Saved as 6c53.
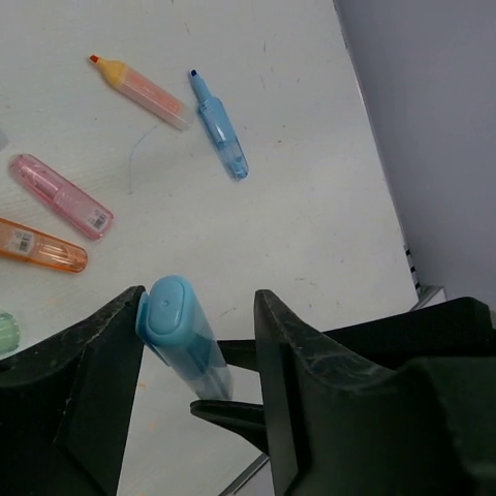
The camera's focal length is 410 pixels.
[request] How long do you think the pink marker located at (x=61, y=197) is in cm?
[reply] Looks like 8.7 cm.
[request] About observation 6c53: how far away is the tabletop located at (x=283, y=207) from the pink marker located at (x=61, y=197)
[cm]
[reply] Somewhere around 25.2 cm.
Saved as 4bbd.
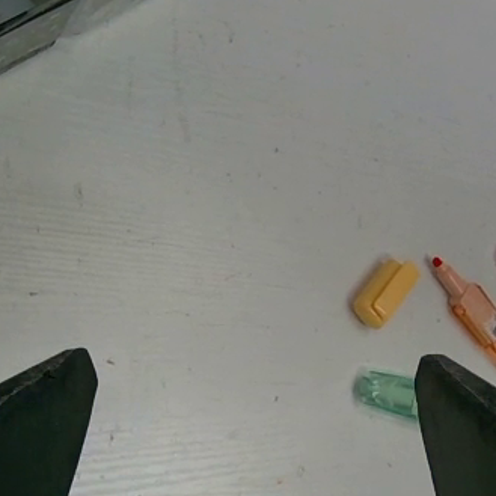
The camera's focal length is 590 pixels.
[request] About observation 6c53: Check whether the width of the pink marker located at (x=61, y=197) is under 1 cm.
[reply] no
